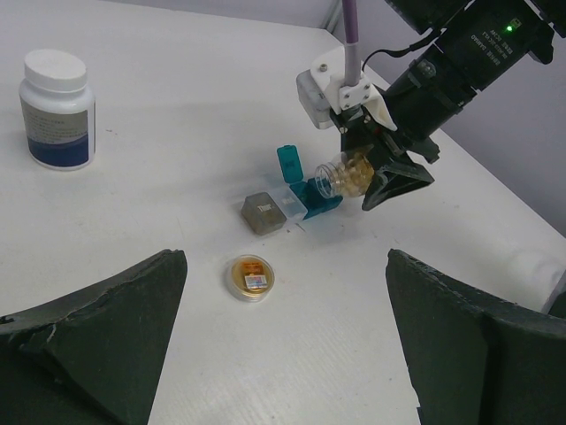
distance the surface at (x=5, y=237) to the surface at (x=30, y=26) (centimeters) = 32
the surface at (x=30, y=26) vs the surface at (x=5, y=237) nearer = surface at (x=5, y=237)
the surface at (x=252, y=349) distance to camera (centimeters) = 26
the surface at (x=380, y=251) → the surface at (x=252, y=349) length (centimeters) = 19
the surface at (x=380, y=251) observed depth (centimeters) = 39
